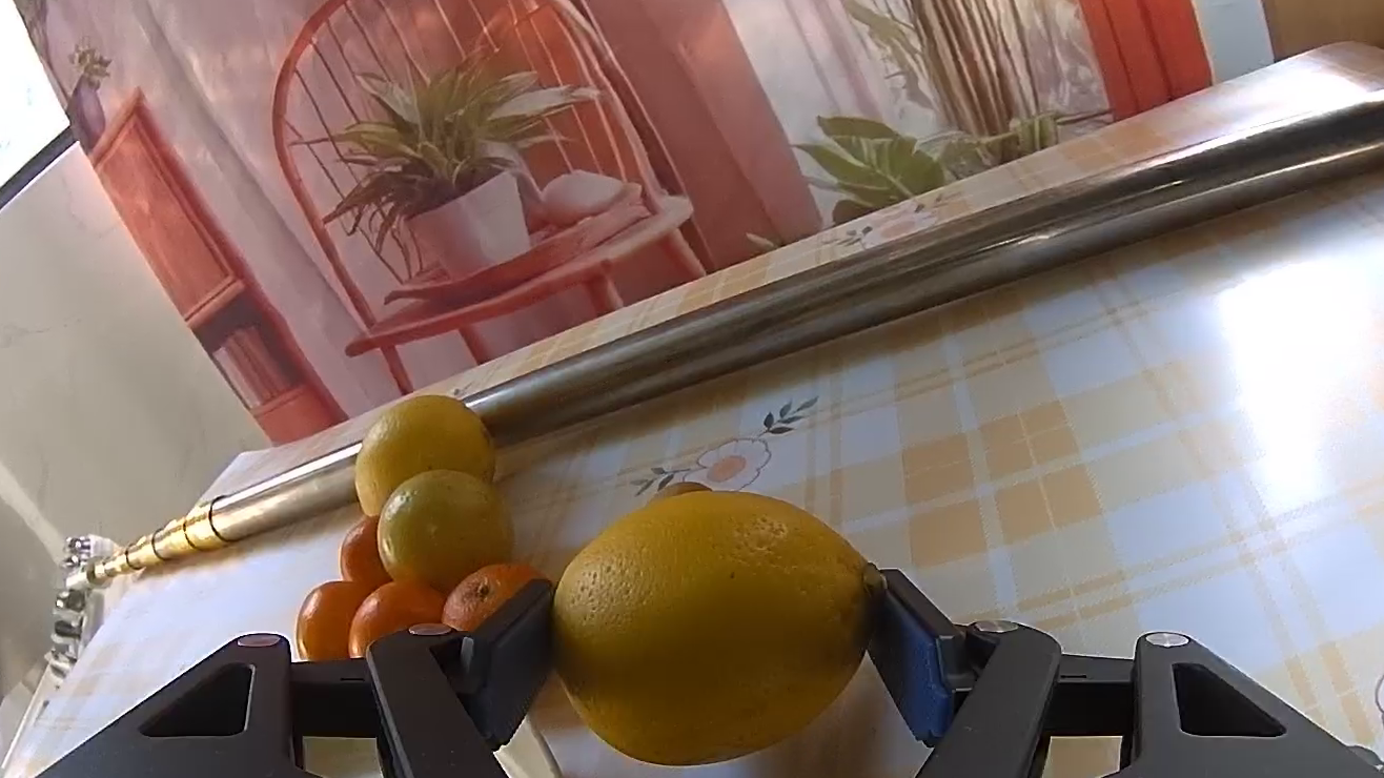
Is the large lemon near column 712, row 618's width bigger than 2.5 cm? yes
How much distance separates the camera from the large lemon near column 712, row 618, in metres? about 0.117 m
